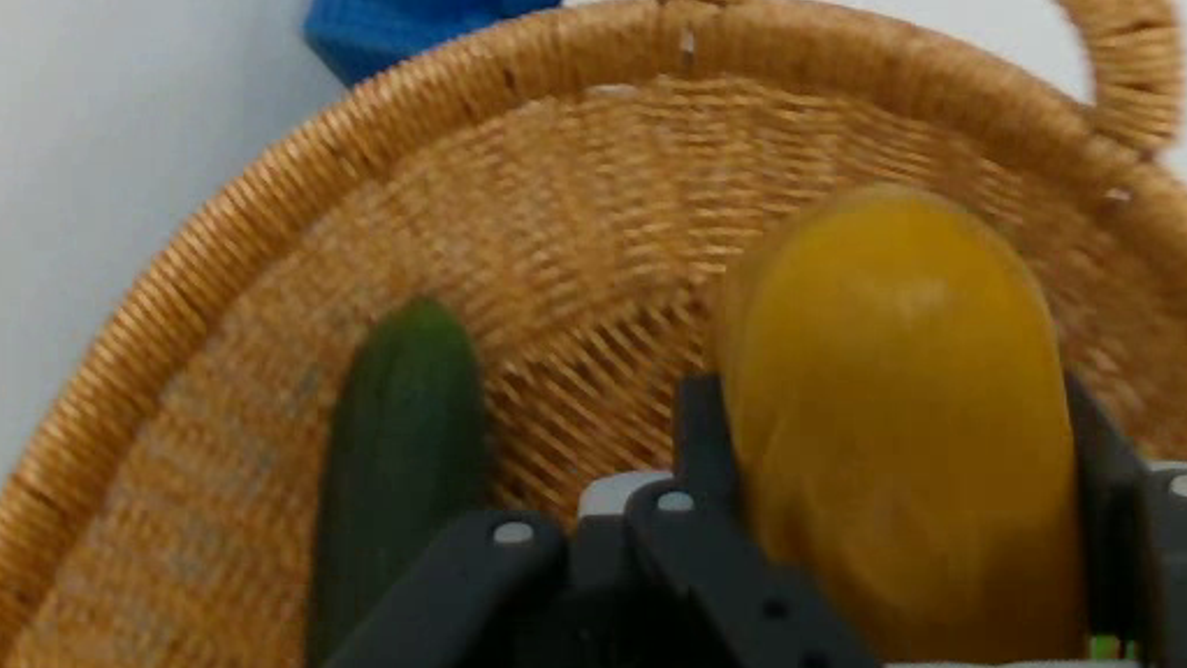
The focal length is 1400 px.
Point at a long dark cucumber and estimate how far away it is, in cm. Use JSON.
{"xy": [402, 453], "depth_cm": 31.5}
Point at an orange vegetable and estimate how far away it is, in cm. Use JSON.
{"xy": [896, 360], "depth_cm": 15.4}
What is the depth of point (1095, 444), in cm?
16.3
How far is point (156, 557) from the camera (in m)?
0.33
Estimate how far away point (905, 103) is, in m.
0.30
